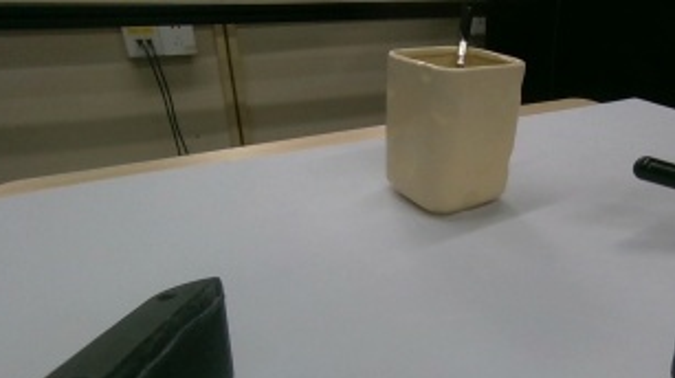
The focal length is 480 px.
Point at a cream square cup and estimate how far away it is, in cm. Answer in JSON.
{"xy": [451, 126], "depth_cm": 32.3}
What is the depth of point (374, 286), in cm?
28.8
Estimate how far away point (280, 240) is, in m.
0.329
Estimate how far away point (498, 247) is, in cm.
33.2
